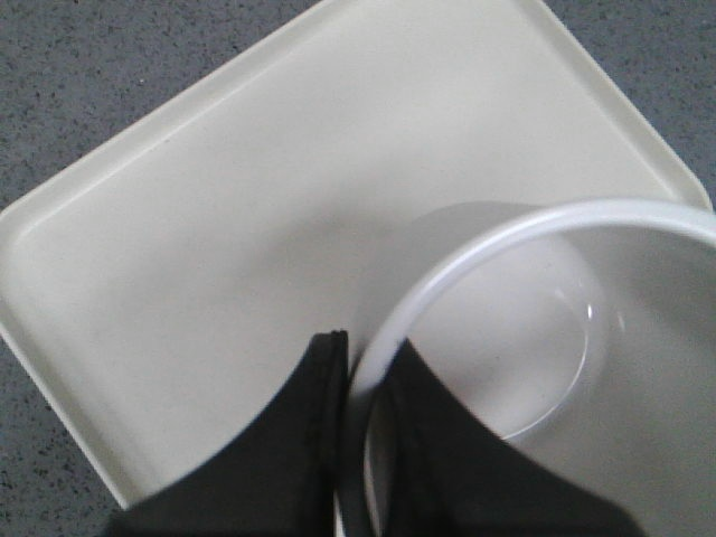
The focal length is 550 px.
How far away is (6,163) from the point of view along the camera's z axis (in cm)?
26.5

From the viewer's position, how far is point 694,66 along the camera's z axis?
1.031 ft

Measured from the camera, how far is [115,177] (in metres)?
0.266

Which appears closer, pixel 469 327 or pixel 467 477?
pixel 467 477

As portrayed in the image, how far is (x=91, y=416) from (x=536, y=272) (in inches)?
7.83

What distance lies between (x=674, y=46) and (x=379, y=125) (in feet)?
0.588

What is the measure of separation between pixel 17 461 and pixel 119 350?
6.2cm

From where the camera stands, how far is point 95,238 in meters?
0.260

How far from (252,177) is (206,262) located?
4.8 centimetres

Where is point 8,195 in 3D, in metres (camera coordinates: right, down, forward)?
(-0.166, -0.023, 0.263)

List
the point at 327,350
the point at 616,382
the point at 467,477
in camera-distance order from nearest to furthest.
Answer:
1. the point at 467,477
2. the point at 327,350
3. the point at 616,382

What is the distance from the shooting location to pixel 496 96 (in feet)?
0.969

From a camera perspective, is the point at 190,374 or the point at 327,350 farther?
the point at 190,374

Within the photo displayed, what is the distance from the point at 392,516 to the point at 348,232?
197 millimetres

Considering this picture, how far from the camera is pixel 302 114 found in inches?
11.10

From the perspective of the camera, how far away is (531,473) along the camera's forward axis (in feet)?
0.224

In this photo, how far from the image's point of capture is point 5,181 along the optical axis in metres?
0.264

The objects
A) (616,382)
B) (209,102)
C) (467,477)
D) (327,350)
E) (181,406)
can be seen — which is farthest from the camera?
(209,102)

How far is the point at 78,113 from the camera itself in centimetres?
27.4

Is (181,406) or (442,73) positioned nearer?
(181,406)

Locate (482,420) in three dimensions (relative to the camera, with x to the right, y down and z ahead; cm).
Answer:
(4.2, 6.0, 18.8)

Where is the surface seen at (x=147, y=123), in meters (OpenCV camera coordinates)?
(-0.101, -0.058, 0.264)

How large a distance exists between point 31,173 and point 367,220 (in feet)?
0.535
